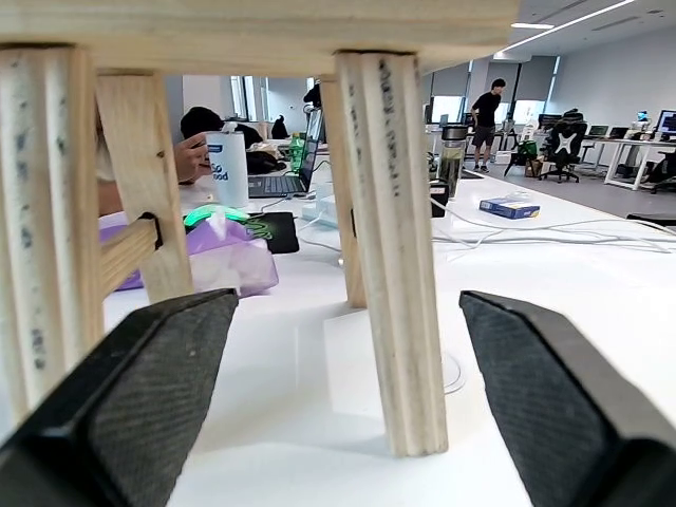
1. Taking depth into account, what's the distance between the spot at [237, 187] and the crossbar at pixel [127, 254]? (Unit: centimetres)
61.9 cm.
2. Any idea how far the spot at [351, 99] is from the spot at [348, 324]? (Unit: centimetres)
22.4 cm.
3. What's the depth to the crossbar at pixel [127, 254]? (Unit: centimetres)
19.8 cm.
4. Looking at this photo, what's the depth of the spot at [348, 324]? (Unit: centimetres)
32.2 cm.
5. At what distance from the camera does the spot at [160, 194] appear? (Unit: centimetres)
23.5 cm.
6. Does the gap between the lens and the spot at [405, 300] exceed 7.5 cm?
Yes.
